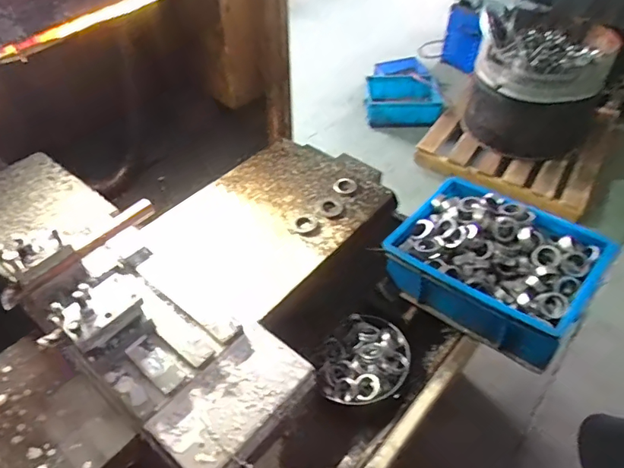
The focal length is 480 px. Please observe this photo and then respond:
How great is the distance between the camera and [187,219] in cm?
98.9

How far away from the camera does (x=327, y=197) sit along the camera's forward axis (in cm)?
99.0

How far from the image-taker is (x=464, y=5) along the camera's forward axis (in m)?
2.560

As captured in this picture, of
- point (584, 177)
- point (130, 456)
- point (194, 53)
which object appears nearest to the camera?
point (130, 456)

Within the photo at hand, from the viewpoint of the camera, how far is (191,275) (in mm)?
917

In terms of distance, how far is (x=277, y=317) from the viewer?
1097 millimetres

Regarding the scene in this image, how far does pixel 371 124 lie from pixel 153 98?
153.6 cm

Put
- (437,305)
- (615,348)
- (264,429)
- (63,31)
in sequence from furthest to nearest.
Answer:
(615,348), (437,305), (63,31), (264,429)

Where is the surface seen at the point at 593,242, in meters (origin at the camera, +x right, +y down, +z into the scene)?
(0.505, 0.016, 0.866)

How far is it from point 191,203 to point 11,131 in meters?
0.516

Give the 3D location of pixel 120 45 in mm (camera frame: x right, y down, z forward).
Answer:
(-476, -468, 1209)

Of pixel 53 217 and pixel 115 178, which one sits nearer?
pixel 53 217

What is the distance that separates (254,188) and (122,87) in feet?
1.681

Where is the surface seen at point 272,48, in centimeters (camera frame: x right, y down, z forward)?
(-9.2, -43.1, 112.6)

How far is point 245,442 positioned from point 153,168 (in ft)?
3.029

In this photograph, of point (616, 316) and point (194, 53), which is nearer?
point (194, 53)

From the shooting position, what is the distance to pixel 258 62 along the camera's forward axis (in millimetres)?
1152

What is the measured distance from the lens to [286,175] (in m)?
1.054

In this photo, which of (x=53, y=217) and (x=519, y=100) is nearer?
(x=53, y=217)

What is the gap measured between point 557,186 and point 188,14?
5.276ft

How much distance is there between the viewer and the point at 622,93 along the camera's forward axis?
7.869 feet

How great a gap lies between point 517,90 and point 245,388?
170.9cm

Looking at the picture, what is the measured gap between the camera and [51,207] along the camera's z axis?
0.859m
